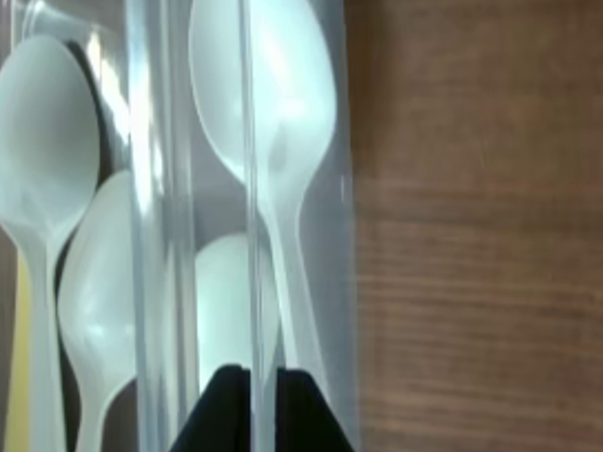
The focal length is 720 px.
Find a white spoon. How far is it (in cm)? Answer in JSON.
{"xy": [98, 284], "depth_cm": 20.7}
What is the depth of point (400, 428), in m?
0.177
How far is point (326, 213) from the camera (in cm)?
18.2
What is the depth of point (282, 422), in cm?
7.6
